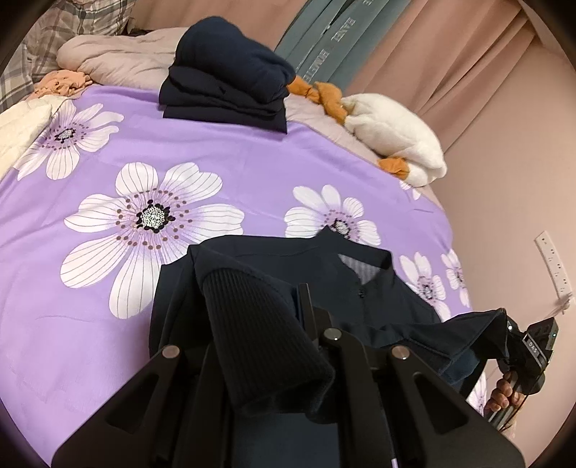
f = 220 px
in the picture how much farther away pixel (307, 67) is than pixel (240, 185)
About 588 mm
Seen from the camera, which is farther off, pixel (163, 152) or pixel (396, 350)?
Pixel (163, 152)
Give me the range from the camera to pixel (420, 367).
About 61 mm
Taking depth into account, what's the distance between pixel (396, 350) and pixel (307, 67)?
About 1298 mm
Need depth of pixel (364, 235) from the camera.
About 455 mm
